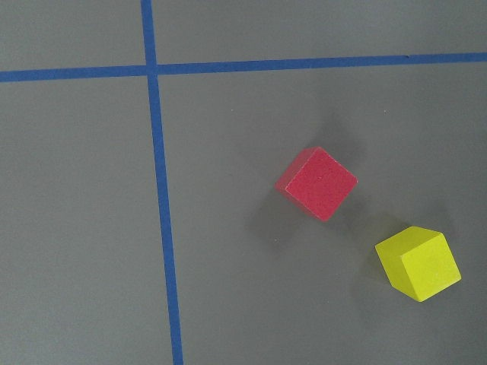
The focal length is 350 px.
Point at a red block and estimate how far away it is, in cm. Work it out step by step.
Position in the image: (315, 182)
Edges: (298, 205), (334, 159)
Span in the image = √((334 - 298)² + (205 - 159)²) = 58 px
Physical span ≈ 5.3 cm
Distance from the camera = focal length × physical span / span in the image = 350 × 5.3 / 58 = 32.0 cm
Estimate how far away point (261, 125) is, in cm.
35.9
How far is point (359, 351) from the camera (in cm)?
38.5
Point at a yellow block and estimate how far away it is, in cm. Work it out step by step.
Position in the image: (416, 258)
Edges: (402, 230), (434, 294)
Span in the image = √((434 - 402)² + (294 - 230)²) = 72 px
Physical span ≈ 6.9 cm
Distance from the camera = focal length × physical span / span in the image = 350 × 6.9 / 72 = 33.5 cm
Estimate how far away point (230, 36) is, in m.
0.351
